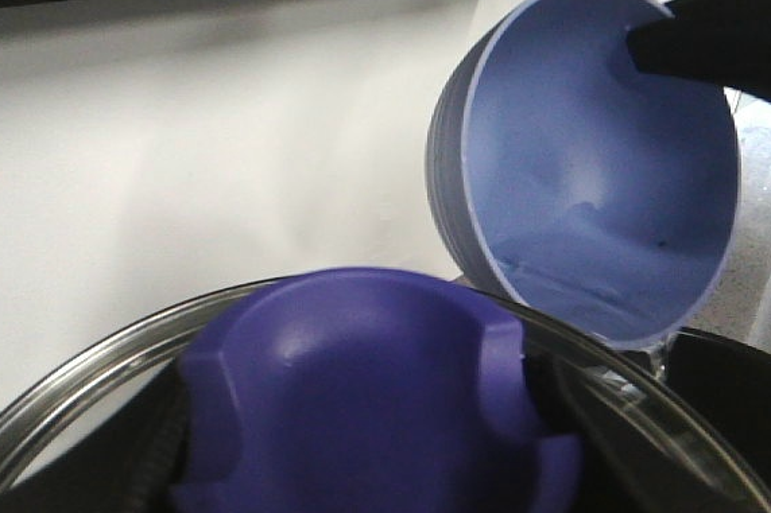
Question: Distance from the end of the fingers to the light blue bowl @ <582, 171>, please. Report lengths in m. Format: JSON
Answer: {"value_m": 0.250}

